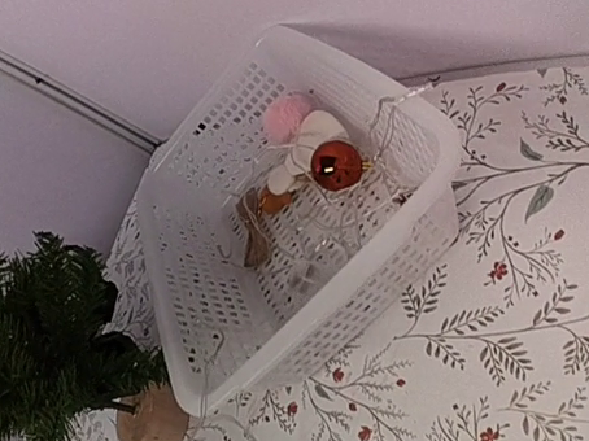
Is the shiny copper-red bauble at 336,160 less than 2.8 in wide? Yes or no?
=> yes
Which way in the image, up or down, should the robot move the shiny copper-red bauble at 336,160 to put it at the basket at 241,328?
=> down
in this photo, which way does the basket at 241,328 have to slide to end up at the shiny copper-red bauble at 336,160: right or left?
=> right
Direction in the image for moving the basket at 241,328 to the pink pompom at 284,117? Answer up or down.
=> up
